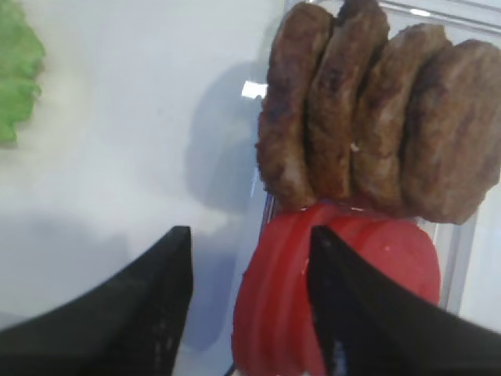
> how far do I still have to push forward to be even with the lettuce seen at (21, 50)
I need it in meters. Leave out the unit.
0.100
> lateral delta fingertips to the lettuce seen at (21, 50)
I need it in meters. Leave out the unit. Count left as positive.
0.115
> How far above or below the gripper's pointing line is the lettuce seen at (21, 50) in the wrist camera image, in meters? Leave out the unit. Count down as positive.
-0.056
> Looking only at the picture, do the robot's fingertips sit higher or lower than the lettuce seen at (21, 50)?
lower
